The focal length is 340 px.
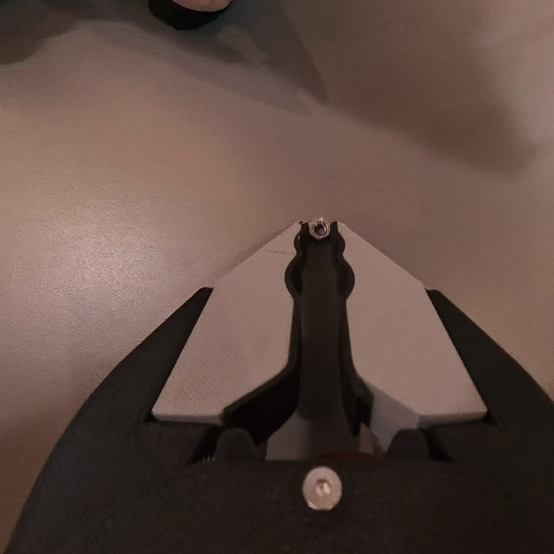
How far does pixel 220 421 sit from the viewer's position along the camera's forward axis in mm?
66

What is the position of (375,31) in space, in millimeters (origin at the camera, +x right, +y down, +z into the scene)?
(53, -132, 167)

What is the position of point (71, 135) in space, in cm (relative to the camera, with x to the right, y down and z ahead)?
(-9.7, -6.9, 17.3)

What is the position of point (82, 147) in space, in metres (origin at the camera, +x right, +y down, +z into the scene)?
(-0.091, -0.063, 0.171)

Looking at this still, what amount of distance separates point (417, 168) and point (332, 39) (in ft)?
0.278

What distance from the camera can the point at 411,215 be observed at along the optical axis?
15.0cm

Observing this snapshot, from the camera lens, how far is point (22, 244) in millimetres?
166

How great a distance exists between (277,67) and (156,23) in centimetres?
6.9

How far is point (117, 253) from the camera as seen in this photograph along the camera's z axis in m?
0.161

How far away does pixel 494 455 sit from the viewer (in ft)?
0.180

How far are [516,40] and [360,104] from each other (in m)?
0.095

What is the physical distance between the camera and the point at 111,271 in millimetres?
160

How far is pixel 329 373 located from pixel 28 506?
0.103 m

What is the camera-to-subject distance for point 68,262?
162 millimetres

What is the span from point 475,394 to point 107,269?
0.494ft

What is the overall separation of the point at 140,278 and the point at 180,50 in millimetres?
119

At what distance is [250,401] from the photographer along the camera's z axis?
6.8cm

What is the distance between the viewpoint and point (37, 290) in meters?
0.161
